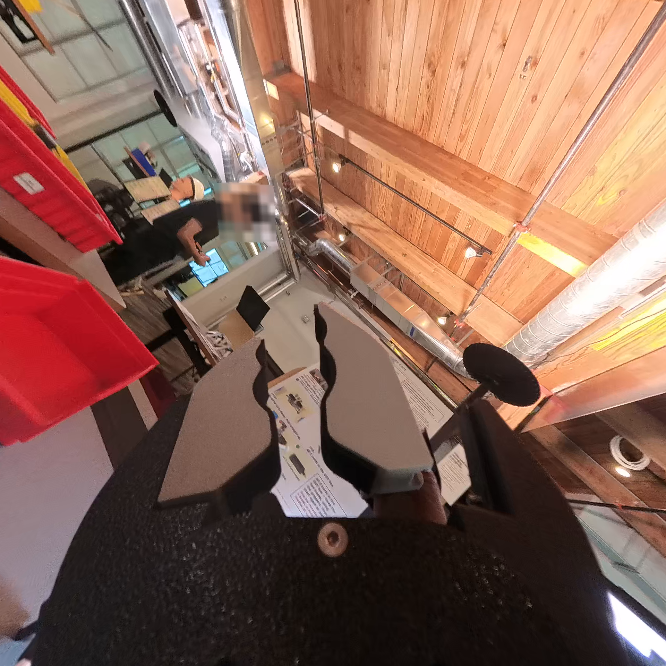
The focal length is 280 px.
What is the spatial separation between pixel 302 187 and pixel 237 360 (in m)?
4.993

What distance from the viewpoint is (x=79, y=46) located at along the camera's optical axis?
490.5cm

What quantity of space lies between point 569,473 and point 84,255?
3.634ft

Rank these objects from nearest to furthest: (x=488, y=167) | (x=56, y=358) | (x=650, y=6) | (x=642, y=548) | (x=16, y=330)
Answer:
1. (x=16, y=330)
2. (x=56, y=358)
3. (x=650, y=6)
4. (x=488, y=167)
5. (x=642, y=548)

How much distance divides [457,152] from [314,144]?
1620mm

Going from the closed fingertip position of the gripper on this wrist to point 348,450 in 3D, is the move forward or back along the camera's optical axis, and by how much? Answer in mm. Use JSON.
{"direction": "back", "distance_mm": 70}

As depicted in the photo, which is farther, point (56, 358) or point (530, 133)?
point (530, 133)

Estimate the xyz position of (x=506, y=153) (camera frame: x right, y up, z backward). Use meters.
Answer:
(1.404, 1.451, -2.255)

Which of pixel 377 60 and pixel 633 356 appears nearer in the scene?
pixel 633 356

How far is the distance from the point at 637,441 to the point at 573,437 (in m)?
1.075

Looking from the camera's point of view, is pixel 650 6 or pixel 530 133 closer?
pixel 650 6

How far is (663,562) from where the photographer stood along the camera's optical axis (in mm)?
3357

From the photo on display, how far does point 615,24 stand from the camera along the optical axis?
58.52 inches

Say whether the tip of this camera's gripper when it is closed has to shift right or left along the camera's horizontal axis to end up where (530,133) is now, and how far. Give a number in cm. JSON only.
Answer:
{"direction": "right", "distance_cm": 145.6}

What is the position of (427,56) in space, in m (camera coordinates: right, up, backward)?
(0.771, 2.262, -2.288)

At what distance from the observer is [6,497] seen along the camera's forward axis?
0.283 metres

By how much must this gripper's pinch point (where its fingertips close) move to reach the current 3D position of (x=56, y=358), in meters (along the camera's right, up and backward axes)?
(-0.483, -0.053, -0.344)

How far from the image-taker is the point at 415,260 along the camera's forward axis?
3673mm

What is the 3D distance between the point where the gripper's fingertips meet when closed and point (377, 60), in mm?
3600

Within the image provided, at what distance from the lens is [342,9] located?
260.0cm

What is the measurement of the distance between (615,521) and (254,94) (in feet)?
22.078

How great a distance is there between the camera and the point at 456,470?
6.3 cm

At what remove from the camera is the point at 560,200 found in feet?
7.066

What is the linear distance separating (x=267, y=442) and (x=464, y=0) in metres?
3.076

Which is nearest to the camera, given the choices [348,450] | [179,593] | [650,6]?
[179,593]

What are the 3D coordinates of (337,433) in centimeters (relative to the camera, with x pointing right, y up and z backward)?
(0.1, -2.8, -7.8)

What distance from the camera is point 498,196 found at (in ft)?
7.587
